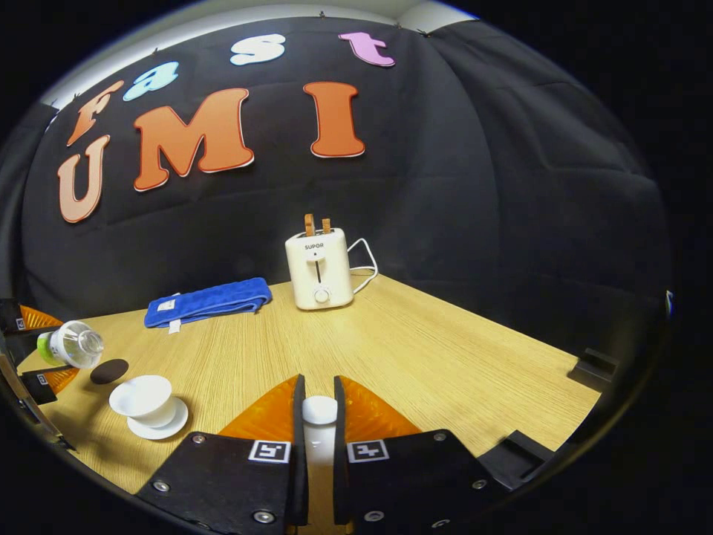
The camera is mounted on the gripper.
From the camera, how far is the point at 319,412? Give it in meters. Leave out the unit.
0.094
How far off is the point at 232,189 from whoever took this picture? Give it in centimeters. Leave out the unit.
58.3
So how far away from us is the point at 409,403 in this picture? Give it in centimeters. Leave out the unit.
20.8
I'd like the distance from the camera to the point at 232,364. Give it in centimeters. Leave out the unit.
30.4
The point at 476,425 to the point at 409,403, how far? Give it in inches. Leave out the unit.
3.2
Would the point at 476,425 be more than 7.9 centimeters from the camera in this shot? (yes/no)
Yes
